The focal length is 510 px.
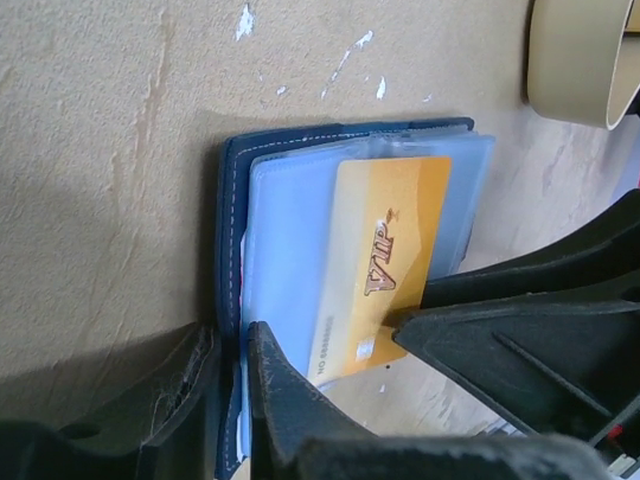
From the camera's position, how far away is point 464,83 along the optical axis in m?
0.237

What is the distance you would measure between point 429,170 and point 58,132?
128 millimetres

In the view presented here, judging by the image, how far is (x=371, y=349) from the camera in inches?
7.96

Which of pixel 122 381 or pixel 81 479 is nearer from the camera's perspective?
pixel 81 479

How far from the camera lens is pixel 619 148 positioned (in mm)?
618

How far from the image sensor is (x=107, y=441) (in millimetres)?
64

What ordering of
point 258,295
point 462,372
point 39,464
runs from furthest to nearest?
point 462,372, point 258,295, point 39,464

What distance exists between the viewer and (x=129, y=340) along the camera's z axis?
0.412 ft

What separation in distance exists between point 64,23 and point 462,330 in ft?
0.525

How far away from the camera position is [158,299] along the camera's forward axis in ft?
0.425

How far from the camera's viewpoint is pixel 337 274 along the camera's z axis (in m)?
0.172

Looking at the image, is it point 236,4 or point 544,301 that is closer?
point 236,4

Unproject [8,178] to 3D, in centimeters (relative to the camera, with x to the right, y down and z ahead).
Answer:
(-5.9, -1.2, 9.0)

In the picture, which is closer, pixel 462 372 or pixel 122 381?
pixel 122 381

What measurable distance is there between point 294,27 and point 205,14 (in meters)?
0.032

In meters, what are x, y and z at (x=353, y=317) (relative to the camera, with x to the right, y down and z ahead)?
(0.012, 0.028, 0.187)

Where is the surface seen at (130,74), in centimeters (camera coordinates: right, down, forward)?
(-4.0, -3.5, 10.4)

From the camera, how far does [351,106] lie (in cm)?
17.2

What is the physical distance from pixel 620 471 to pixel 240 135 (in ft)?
0.599

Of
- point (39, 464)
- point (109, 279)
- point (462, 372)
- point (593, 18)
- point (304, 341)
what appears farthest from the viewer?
point (593, 18)

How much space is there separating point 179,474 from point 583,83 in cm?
26.7

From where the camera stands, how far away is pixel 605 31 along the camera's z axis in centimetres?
24.6

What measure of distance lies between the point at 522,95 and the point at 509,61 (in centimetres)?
3.8
